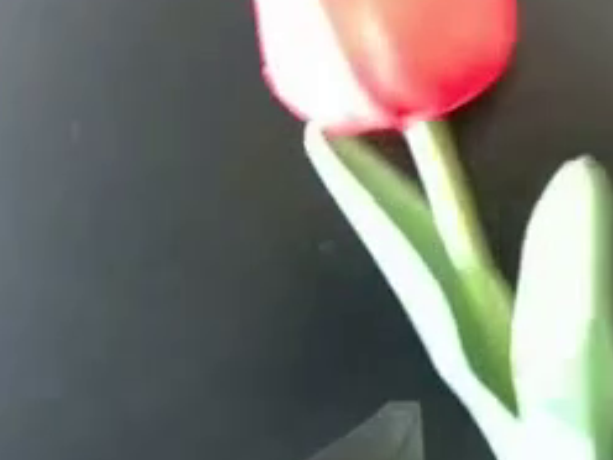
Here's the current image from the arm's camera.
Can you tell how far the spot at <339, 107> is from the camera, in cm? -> 11.2 cm
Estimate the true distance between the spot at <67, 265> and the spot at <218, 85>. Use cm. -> 4.2 cm
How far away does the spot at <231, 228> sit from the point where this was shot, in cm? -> 14.6 cm
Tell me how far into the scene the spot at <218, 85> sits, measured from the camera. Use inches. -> 5.7 in
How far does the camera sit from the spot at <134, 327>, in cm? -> 15.3 cm
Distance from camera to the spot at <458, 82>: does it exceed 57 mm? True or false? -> true
